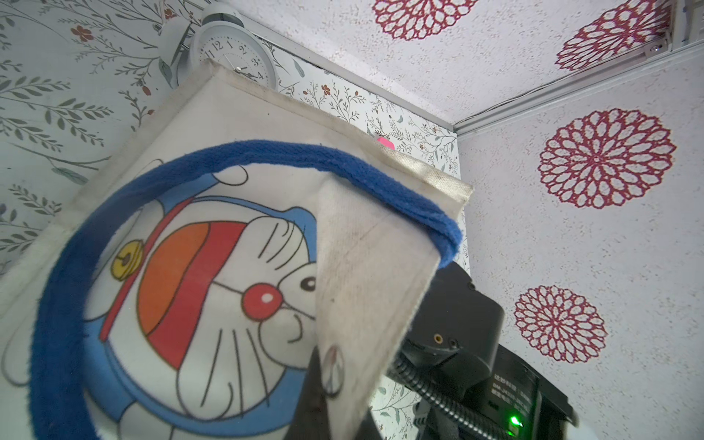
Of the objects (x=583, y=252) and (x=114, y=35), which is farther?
(x=583, y=252)

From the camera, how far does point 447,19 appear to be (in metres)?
0.42

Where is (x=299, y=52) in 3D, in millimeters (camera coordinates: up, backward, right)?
(262, -414, -60)

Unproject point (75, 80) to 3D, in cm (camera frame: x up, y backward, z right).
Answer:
(12.8, -24.2, -25.6)

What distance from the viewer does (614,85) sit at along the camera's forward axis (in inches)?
21.62

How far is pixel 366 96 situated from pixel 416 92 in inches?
7.63

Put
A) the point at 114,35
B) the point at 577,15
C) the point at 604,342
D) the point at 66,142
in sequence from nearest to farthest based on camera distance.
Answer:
the point at 66,142 → the point at 114,35 → the point at 577,15 → the point at 604,342

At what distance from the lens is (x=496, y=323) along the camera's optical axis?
5.29 inches

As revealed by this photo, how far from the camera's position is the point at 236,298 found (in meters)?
0.13

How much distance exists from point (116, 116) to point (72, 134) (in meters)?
0.04

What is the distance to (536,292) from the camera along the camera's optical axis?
649 mm

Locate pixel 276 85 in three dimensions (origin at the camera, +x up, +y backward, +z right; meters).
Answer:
(0.163, -0.321, -0.076)

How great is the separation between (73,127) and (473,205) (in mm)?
877

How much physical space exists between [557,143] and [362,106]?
20.90 inches

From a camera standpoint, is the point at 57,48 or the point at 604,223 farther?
the point at 604,223

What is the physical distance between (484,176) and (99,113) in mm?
859

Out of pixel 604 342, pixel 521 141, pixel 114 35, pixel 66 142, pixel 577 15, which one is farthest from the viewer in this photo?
pixel 521 141

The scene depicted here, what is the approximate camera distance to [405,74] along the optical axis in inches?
21.38

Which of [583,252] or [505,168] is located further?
[505,168]

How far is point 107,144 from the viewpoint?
0.826 ft

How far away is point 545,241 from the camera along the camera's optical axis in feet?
2.09

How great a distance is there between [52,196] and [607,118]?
95.9 centimetres

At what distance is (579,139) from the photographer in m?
0.59
